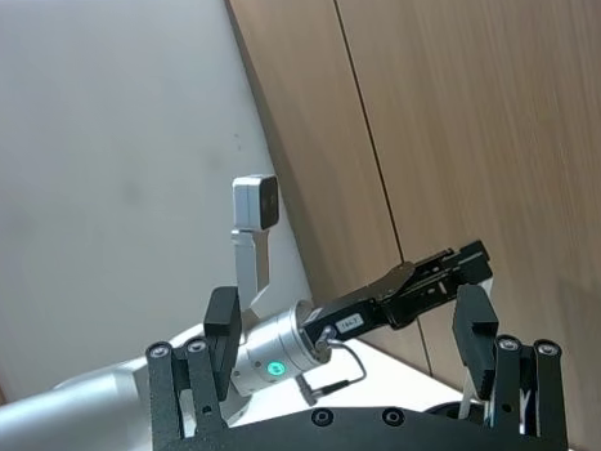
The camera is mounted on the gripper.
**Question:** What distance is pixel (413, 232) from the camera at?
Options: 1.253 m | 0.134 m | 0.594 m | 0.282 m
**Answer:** 0.594 m

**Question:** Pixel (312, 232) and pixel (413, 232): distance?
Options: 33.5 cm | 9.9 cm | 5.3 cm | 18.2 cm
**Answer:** 33.5 cm

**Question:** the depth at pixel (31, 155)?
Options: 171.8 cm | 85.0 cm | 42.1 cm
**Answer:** 85.0 cm

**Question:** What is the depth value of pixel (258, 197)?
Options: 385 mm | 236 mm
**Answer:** 385 mm

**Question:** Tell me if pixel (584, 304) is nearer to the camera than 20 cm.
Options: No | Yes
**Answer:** No

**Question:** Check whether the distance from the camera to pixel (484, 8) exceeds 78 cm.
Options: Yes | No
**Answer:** No

